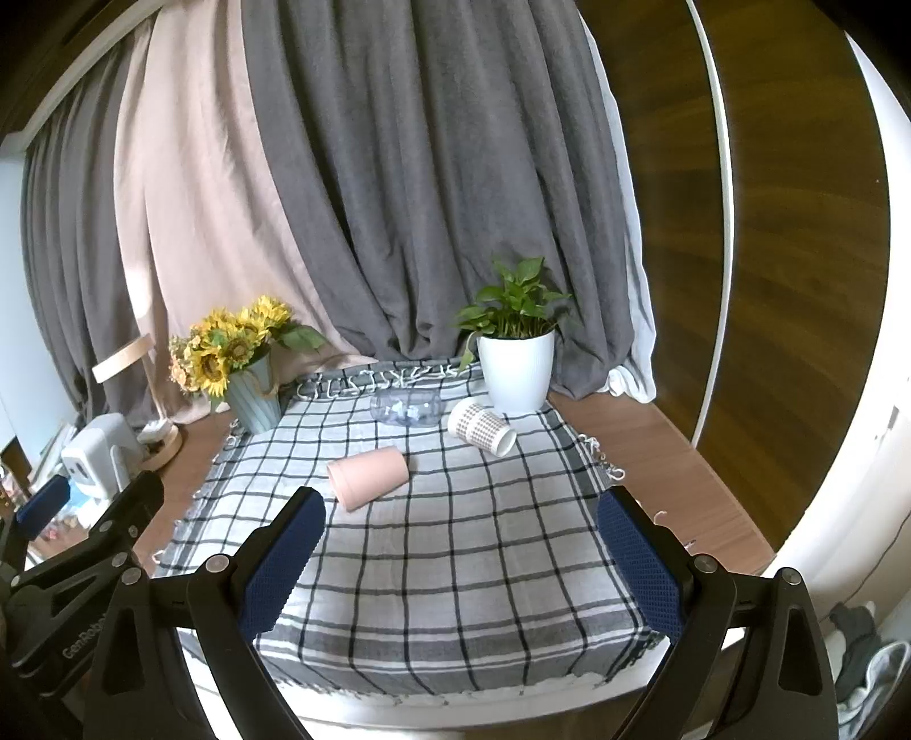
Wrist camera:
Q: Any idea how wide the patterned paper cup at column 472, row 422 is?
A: 0.059 m.
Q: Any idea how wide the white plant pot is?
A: 0.118 m.
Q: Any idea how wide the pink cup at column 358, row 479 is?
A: 0.065 m.
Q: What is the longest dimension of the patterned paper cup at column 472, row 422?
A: 0.112 m.
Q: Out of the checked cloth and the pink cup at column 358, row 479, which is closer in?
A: The checked cloth.
